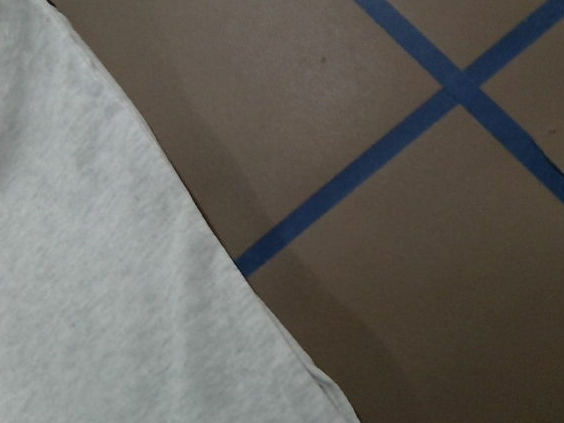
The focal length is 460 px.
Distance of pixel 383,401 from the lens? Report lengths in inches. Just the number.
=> 7.0
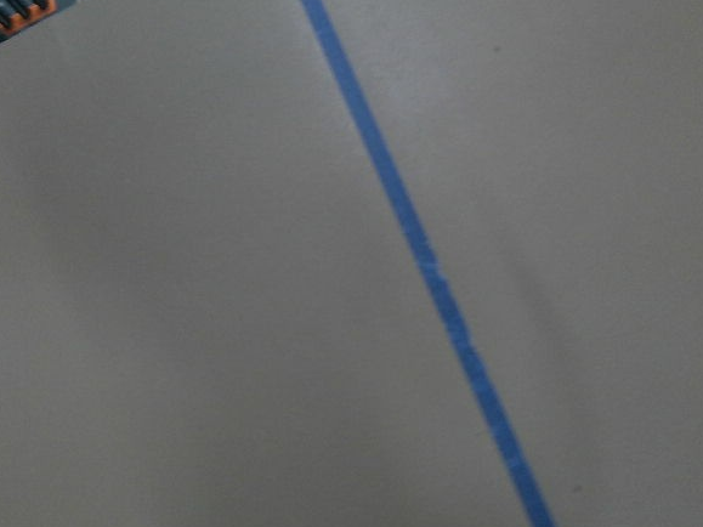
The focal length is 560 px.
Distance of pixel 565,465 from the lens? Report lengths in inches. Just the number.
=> 10.4
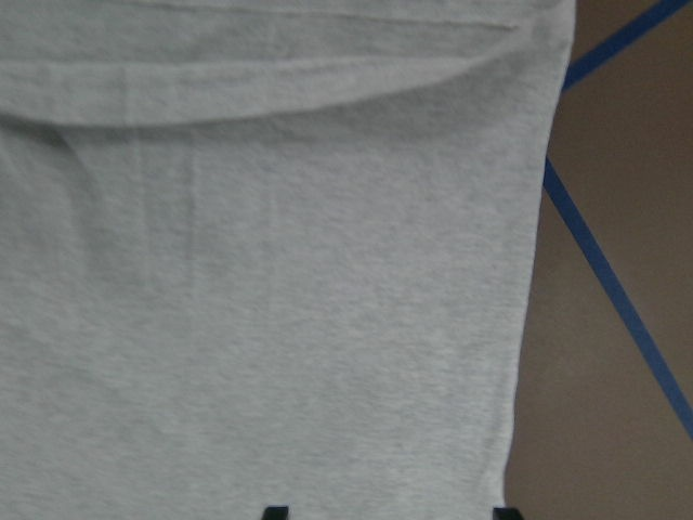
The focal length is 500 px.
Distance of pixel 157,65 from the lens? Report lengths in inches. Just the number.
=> 10.0
